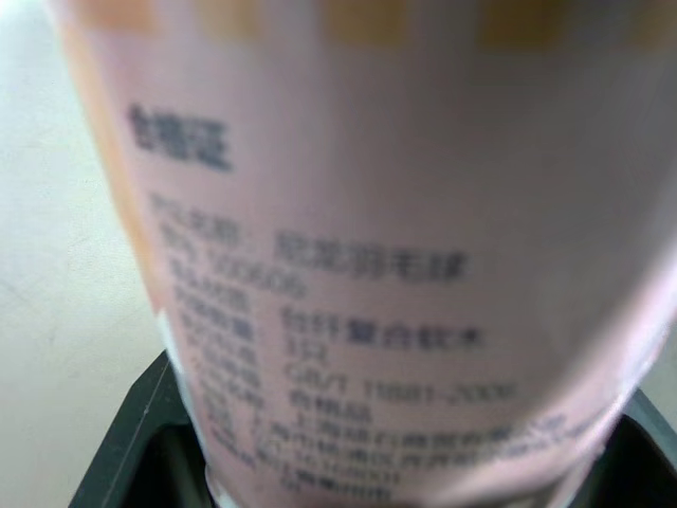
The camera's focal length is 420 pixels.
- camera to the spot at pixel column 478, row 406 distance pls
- 51mm.
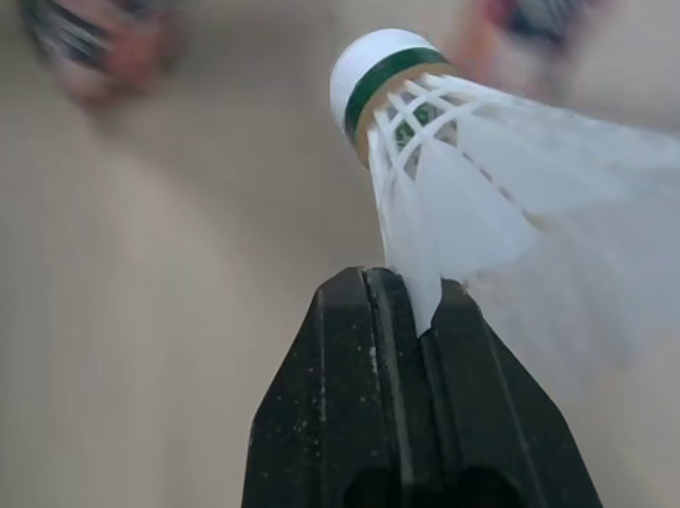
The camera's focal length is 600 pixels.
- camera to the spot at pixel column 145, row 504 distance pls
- 183mm.
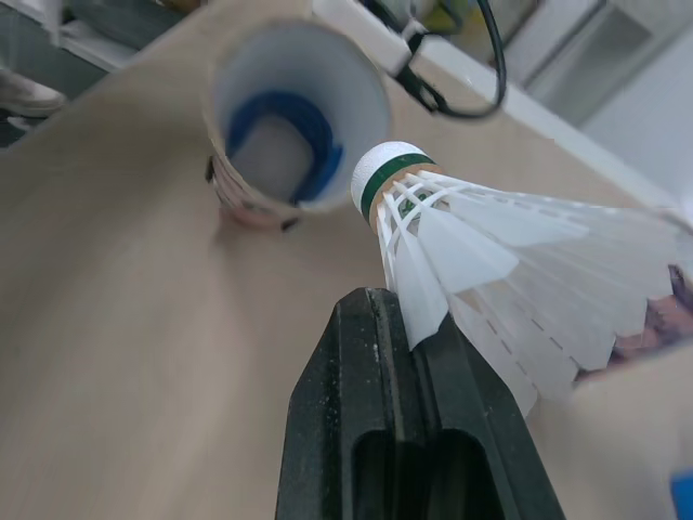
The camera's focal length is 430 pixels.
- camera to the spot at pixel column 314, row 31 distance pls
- 174mm.
